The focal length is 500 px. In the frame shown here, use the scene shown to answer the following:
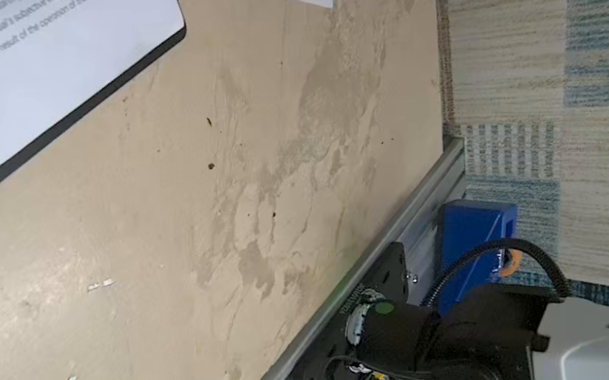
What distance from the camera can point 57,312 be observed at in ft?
0.69

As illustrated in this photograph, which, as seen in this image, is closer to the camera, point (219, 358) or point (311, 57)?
point (219, 358)

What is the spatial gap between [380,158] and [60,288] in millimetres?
341

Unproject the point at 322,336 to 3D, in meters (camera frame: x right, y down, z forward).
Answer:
(0.012, 0.115, 0.420)

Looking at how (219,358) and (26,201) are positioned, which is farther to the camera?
(219,358)

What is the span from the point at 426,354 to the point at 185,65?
28.3 centimetres

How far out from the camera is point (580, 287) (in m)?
0.71

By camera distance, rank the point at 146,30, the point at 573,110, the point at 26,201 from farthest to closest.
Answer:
1. the point at 573,110
2. the point at 146,30
3. the point at 26,201

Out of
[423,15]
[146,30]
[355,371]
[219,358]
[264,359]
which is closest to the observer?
[146,30]

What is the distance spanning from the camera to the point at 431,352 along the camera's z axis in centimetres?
41.2

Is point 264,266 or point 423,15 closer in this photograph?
point 264,266

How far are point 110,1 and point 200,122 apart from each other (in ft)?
0.27

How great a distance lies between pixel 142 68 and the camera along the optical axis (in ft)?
0.81

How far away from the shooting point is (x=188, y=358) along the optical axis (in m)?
0.29

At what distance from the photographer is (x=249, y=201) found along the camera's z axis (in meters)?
0.33

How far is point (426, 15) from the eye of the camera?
0.55 metres

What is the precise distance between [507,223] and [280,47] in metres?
0.37

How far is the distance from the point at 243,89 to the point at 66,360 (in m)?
0.19

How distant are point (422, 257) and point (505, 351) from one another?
222 mm

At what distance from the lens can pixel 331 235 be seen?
430mm

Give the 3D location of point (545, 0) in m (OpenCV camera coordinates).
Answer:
(0.226, -0.172, 0.584)

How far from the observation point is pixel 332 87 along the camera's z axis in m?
0.41

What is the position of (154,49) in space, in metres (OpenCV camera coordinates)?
(-0.079, -0.068, 0.253)
